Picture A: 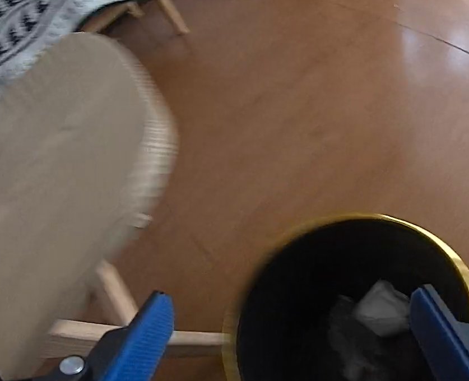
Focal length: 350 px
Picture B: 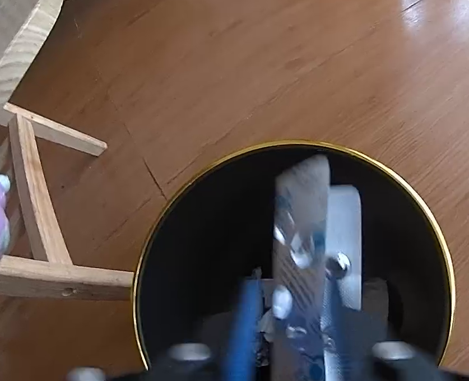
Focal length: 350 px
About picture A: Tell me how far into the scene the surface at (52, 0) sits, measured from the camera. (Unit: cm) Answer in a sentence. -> From the lens, the surface at (52, 0) is about 88.0 cm away.
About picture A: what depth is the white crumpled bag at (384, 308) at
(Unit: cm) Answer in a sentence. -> The white crumpled bag at (384, 308) lies at roughly 41.3 cm from the camera.
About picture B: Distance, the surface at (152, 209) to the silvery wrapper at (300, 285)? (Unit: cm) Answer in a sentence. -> The distance of the surface at (152, 209) from the silvery wrapper at (300, 285) is about 54.2 cm.
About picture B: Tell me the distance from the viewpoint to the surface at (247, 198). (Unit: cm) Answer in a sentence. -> The range from the camera to the surface at (247, 198) is 32.4 cm.
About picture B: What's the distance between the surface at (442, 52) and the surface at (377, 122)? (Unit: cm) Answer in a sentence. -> The Euclidean distance from the surface at (442, 52) to the surface at (377, 122) measures 22.0 cm.
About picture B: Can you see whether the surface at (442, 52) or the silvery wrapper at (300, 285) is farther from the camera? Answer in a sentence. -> Comparing the surface at (442, 52) with the silvery wrapper at (300, 285), the object at greater depth is the surface at (442, 52).
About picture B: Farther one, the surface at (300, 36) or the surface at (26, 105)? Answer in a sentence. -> When the surface at (300, 36) and the surface at (26, 105) are compared by camera distance, the farther is the surface at (26, 105).
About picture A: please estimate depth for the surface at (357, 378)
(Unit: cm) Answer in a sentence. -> In camera coordinates, the surface at (357, 378) has a depth of 41.8 cm.
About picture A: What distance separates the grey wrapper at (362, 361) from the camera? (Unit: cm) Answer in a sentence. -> In camera coordinates, the grey wrapper at (362, 361) has a depth of 42.8 cm.
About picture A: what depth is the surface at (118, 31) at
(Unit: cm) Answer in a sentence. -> Relative to the camera, the surface at (118, 31) sits at a depth of 164.2 cm.
